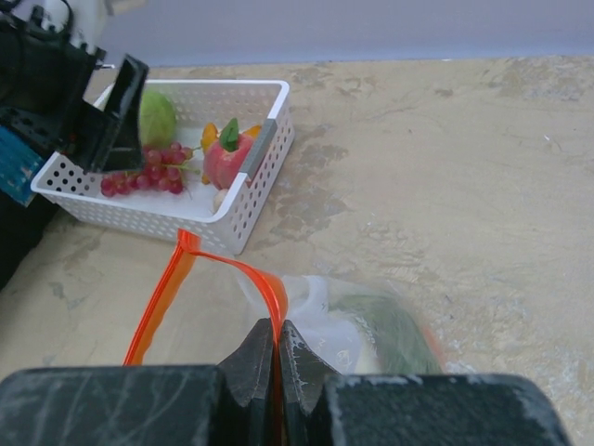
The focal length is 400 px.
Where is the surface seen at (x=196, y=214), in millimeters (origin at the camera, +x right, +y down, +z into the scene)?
(-128, -11, 508)

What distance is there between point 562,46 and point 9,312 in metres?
0.780

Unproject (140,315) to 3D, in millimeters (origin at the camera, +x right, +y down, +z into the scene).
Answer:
(-177, 104, 446)

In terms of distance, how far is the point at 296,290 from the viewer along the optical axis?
399mm

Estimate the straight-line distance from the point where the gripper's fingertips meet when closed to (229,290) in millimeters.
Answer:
299

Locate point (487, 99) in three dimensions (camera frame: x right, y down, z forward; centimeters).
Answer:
(23.3, -15.1, 50.1)

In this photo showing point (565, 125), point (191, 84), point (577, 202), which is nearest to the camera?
point (577, 202)

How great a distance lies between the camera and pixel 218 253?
46.8cm

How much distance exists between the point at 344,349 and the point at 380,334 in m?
0.037

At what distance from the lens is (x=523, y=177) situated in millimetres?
427

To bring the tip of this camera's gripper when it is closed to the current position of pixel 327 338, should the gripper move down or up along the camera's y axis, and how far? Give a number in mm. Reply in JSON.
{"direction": "down", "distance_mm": 62}

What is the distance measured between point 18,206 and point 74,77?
28.4cm

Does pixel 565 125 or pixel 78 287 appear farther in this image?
pixel 78 287

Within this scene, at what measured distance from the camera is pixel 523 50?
534 mm

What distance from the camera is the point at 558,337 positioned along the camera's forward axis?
1.100 ft

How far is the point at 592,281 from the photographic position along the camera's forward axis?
1.160 feet

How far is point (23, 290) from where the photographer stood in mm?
511

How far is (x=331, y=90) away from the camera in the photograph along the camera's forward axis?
58.4 centimetres

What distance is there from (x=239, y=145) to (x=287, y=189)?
0.264ft

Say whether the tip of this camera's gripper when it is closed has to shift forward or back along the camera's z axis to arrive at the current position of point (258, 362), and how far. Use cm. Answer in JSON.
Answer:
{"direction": "back", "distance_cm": 5.2}

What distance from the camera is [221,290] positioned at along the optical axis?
0.437 metres

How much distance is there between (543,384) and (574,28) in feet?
1.420

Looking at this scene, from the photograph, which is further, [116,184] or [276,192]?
[116,184]

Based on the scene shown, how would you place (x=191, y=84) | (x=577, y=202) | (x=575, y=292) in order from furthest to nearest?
1. (x=191, y=84)
2. (x=577, y=202)
3. (x=575, y=292)

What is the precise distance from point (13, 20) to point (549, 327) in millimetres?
476

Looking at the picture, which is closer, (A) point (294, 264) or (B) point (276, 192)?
(A) point (294, 264)

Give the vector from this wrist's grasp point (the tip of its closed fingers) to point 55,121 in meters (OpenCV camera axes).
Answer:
(-0.185, -0.119, 0.167)
